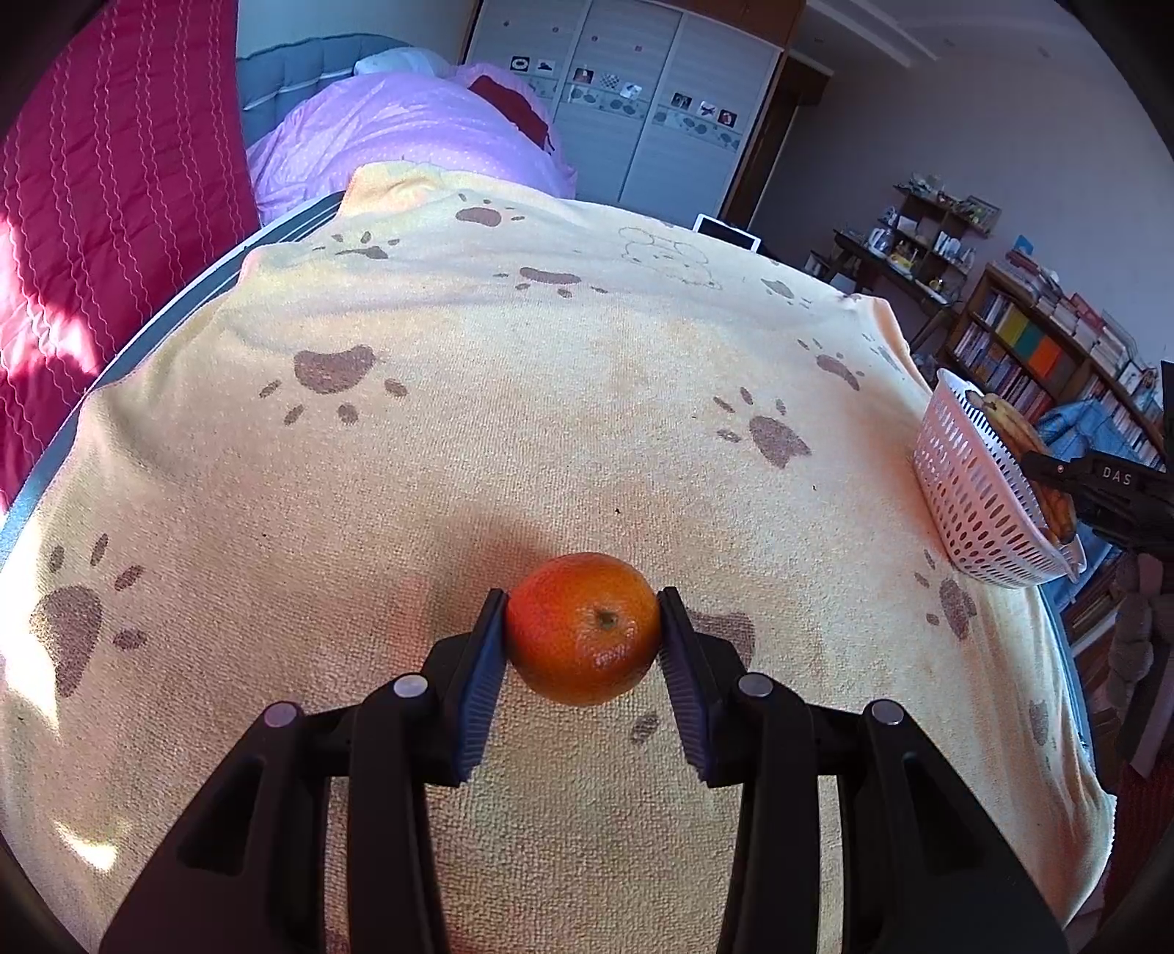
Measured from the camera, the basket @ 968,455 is 19.9 cm away.
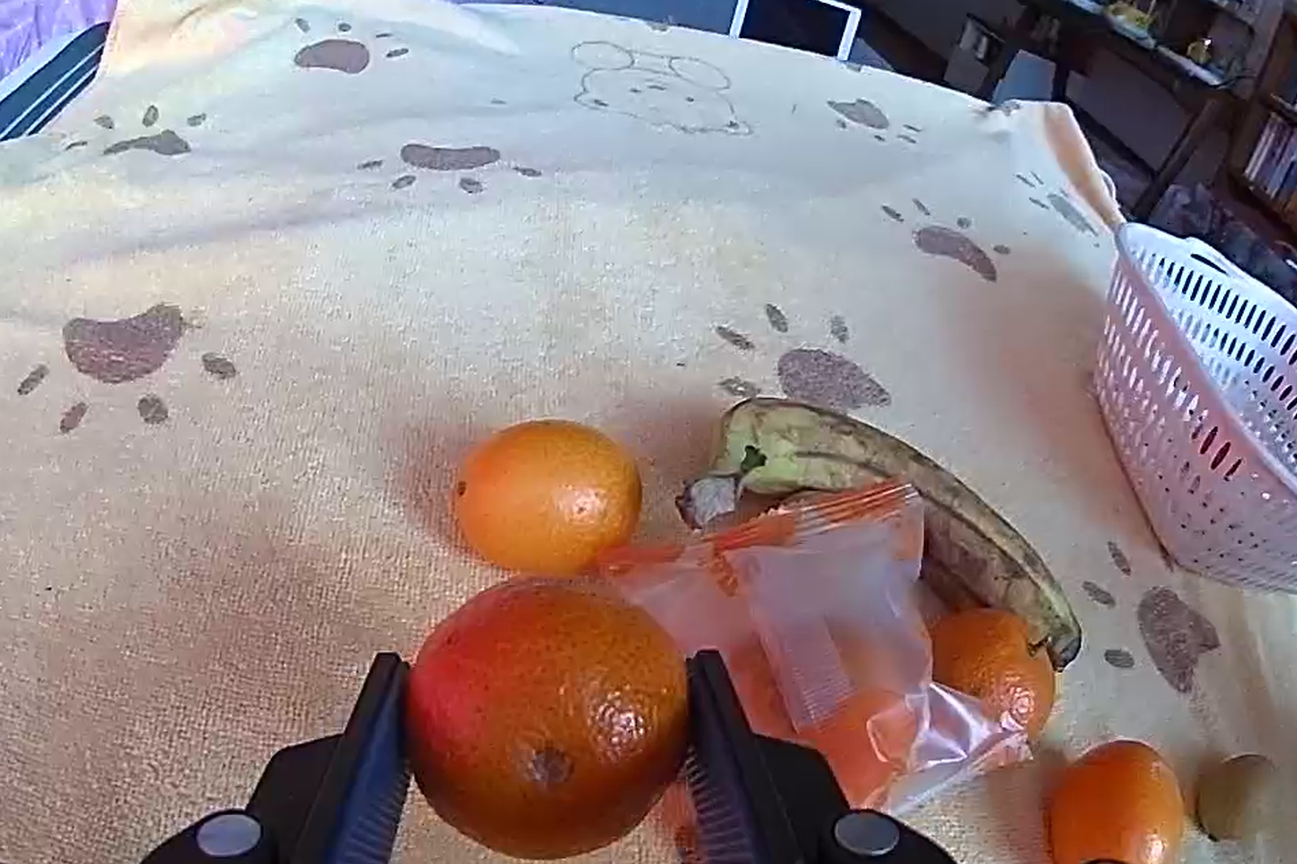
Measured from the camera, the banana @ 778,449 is 21.7 cm away.
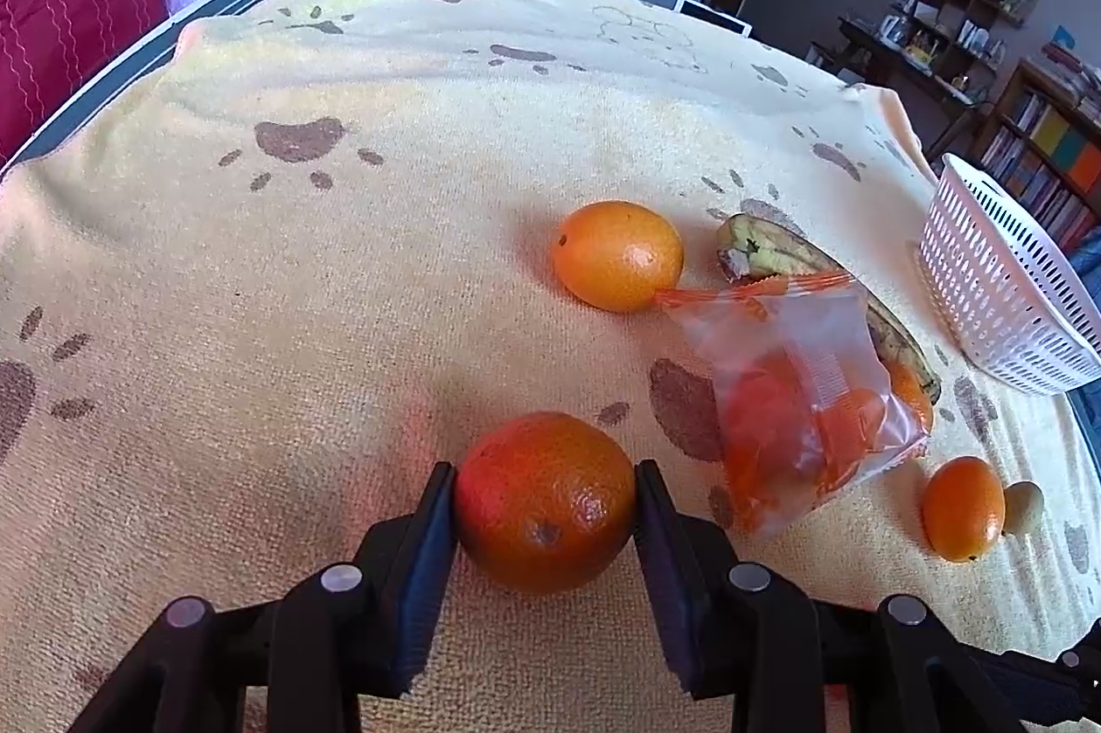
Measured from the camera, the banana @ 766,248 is 19.8 cm away.
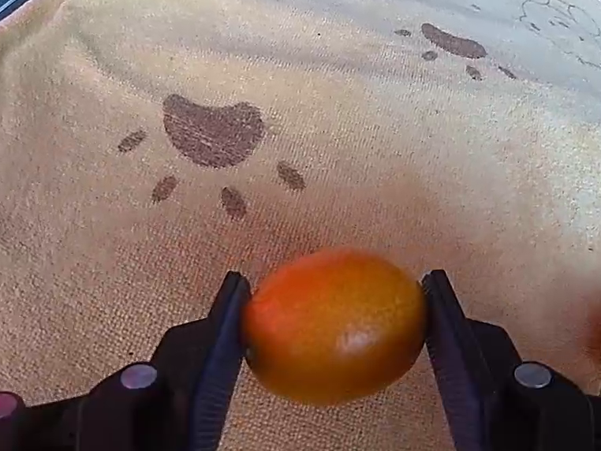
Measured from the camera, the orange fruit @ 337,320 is 9.8 cm away.
